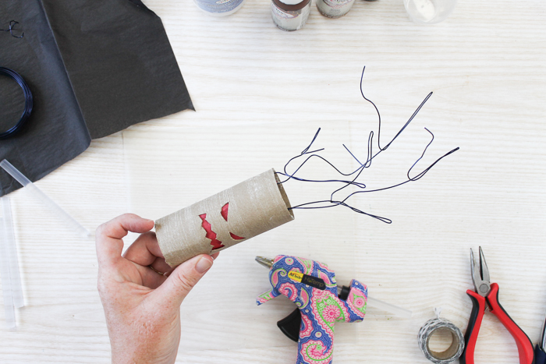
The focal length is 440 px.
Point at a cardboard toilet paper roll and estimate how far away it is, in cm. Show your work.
Position in the image: (224, 218)
Edge pixels: (160, 246), (285, 193)
Apparent span = sqrt((285 - 160)^2 + (246 - 193)^2) = 136 px
Real span ≈ 10.0 cm
Depth = focal length * real span / apparent span = 440 * 10.0 / 136 = 32.4 cm
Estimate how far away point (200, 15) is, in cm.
45.6
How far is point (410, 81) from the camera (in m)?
0.451
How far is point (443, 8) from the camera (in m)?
0.457
